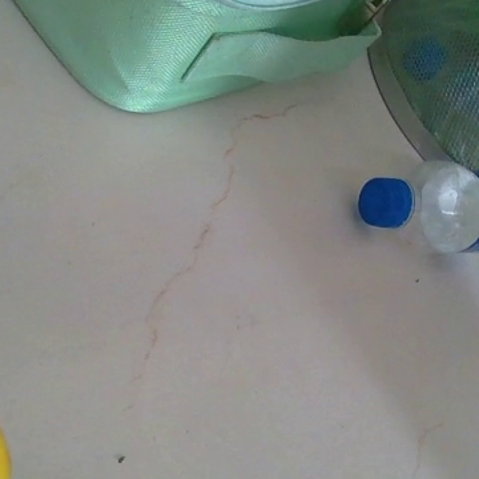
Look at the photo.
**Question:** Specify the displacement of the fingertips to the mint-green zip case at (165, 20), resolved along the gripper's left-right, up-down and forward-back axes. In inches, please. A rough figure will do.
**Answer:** 2 inches to the left, 3 inches up, 7 inches forward

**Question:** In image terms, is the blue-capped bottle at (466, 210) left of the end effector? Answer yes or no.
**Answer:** no

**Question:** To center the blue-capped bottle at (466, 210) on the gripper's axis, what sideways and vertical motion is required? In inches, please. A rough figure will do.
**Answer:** 5 inches to the right, 2 inches down

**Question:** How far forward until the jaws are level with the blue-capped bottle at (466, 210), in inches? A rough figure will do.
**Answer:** 9 inches

